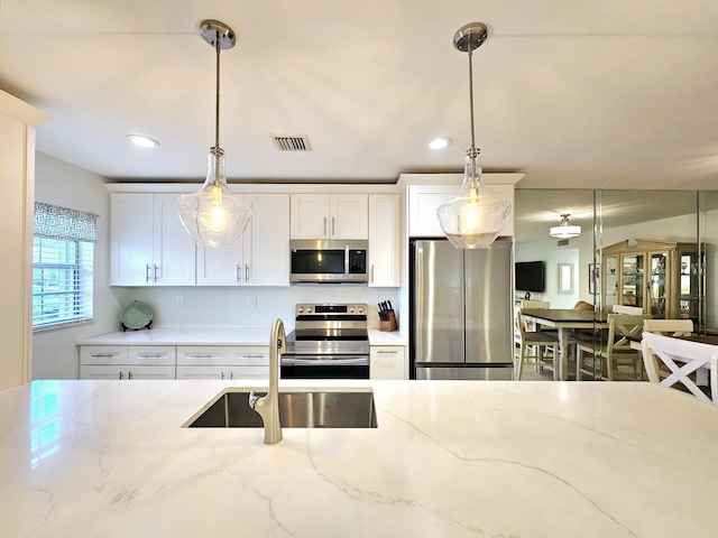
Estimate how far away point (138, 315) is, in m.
3.121
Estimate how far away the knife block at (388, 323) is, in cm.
308.7
